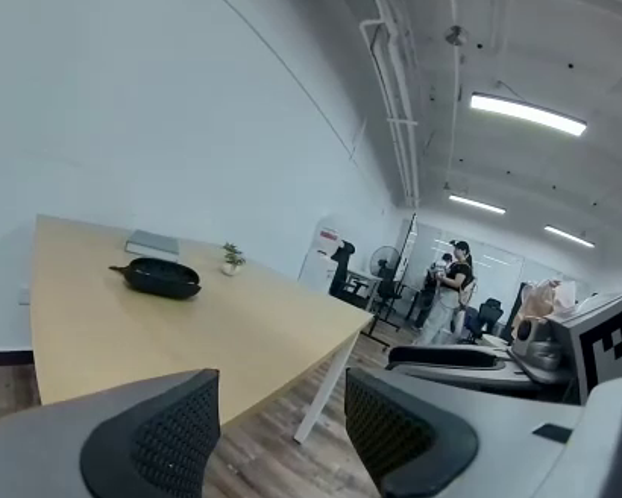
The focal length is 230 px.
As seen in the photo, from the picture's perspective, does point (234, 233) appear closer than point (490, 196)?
Yes

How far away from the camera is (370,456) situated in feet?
0.230

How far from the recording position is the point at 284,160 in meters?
1.802

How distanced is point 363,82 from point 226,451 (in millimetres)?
3689

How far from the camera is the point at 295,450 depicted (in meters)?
0.918

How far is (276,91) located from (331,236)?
1587mm

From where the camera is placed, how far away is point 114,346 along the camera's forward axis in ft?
0.716

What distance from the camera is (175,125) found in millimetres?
976

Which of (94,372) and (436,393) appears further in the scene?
(94,372)

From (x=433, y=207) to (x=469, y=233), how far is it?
111.0 cm

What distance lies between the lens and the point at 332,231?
2.622 m

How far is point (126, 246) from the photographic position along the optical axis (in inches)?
23.02

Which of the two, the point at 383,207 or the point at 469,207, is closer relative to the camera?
the point at 383,207

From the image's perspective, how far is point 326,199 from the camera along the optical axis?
2.623 m

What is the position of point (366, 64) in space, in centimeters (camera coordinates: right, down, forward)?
(76.7, -238.1, 251.2)

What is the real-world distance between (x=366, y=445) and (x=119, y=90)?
130.7 centimetres

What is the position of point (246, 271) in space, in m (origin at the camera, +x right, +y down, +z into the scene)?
(-0.281, 0.097, 0.970)

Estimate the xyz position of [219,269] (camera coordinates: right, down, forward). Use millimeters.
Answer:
(-347, 78, 821)

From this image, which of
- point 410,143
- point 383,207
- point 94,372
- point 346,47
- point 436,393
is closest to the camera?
point 436,393

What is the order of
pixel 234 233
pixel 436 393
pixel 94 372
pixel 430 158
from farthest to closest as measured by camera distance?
pixel 430 158 → pixel 234 233 → pixel 94 372 → pixel 436 393

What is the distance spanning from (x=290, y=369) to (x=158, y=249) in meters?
0.583

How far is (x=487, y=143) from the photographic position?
3.660m

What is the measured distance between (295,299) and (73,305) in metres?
0.635
